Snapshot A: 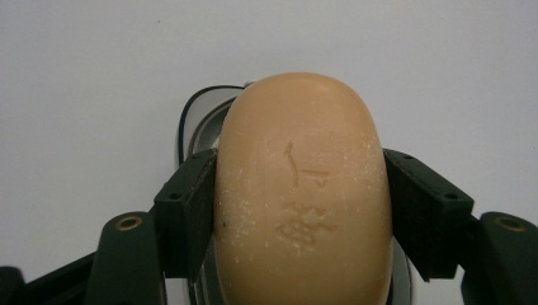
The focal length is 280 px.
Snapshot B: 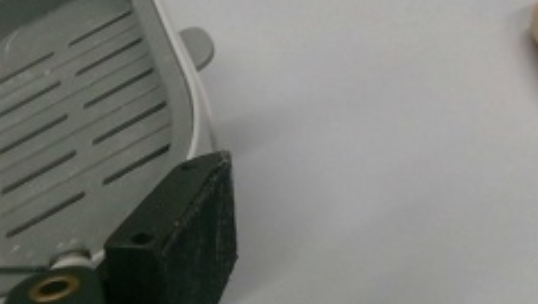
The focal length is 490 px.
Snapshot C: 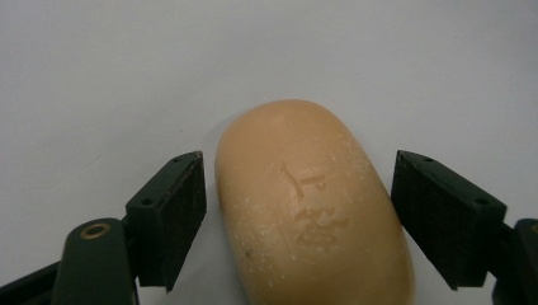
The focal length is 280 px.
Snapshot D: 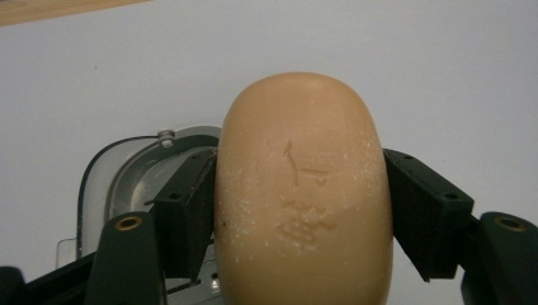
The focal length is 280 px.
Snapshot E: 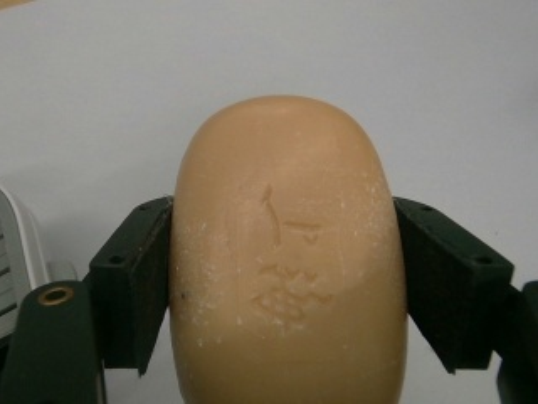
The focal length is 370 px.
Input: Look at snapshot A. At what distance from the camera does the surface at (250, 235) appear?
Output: The surface at (250, 235) appears at a camera distance of 7.1 centimeters.
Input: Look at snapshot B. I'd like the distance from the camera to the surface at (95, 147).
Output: The z-distance from the camera to the surface at (95, 147) is 16.0 centimeters.
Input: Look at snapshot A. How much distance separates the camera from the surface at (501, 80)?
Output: The surface at (501, 80) lies at roughly 21.4 centimeters from the camera.
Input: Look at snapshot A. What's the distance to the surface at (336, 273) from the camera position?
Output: Along the camera's viewing axis, the surface at (336, 273) is 6.8 centimeters out.
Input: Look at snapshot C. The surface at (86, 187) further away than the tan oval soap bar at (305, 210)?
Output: yes
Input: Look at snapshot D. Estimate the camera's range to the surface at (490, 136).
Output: The range from the camera to the surface at (490, 136) is 22.2 centimeters.
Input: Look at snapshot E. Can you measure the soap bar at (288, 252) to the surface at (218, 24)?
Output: Going straight from the soap bar at (288, 252) to the surface at (218, 24) covers 27.1 centimeters.
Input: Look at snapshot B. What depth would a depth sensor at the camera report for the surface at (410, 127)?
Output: The distance from the camera to the surface at (410, 127) is 19.6 centimeters.
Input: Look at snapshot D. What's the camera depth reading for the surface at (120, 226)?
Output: The surface at (120, 226) sits 6.4 centimeters from the camera.
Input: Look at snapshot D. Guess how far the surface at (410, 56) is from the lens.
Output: The distance from the camera to the surface at (410, 56) is 26.0 centimeters.
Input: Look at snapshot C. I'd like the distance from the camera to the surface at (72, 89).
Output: From where the picture was taken, the surface at (72, 89) is about 13.7 centimeters away.
